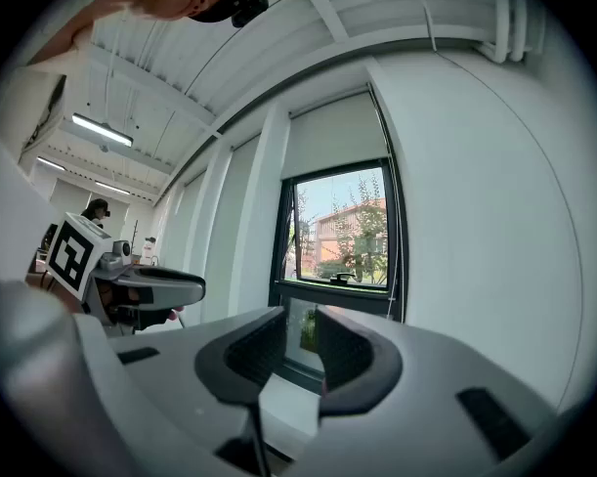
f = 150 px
Q: Estimate, in the real 3D scene, the distance from the pale roller blind at pixel (337, 134) to point (199, 144).
[A] 1952 mm
[B] 917 mm
A: A
Q: Depth estimate for the pale roller blind at pixel (337, 134), please.
[A] 854 mm
[B] 526 mm
A: A
Q: From the camera's point of view, is point (199, 144) more than 730 mm away?
[A] No
[B] Yes
A: B
